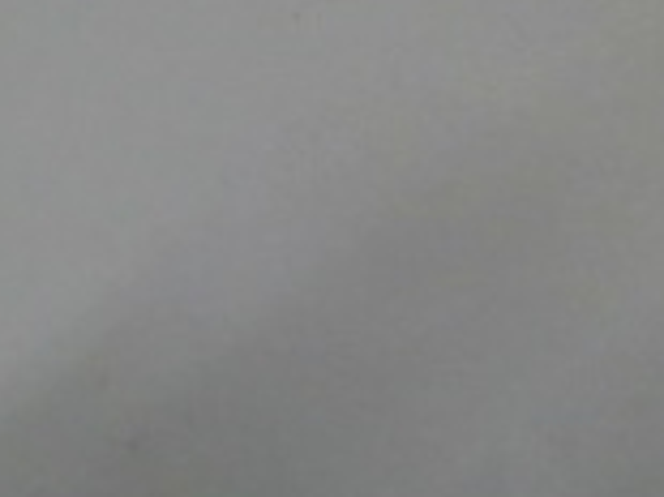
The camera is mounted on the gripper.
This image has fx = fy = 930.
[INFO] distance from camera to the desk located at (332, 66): 195 millimetres.
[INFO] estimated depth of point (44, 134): 192 millimetres.
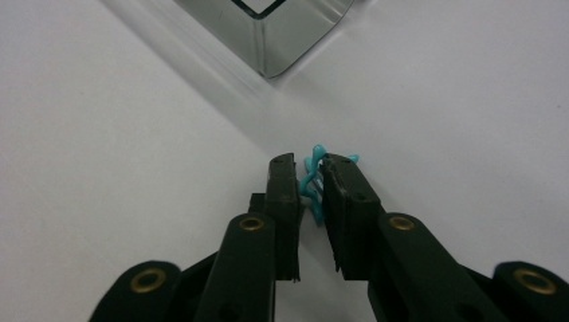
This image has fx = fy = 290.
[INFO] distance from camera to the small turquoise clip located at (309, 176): 101 millimetres.
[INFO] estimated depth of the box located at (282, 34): 100 millimetres.
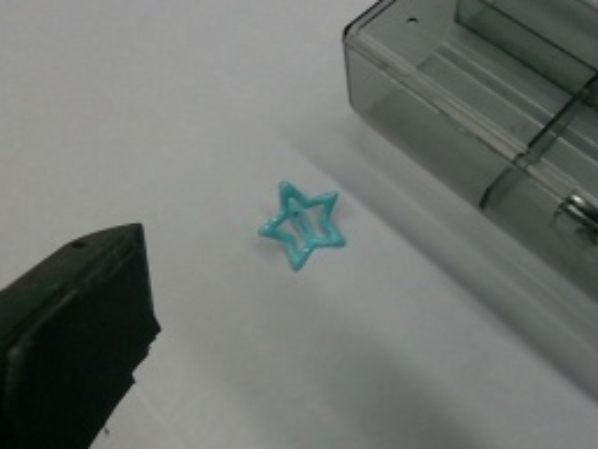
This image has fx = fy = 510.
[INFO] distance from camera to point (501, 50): 200 millimetres.
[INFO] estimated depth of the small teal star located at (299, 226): 178 millimetres.
